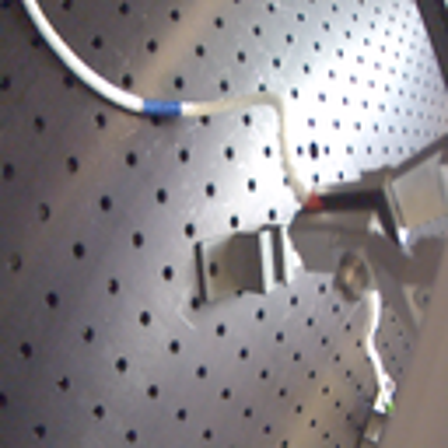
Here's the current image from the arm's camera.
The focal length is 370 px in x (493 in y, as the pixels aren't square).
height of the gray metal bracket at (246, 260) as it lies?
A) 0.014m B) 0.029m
B
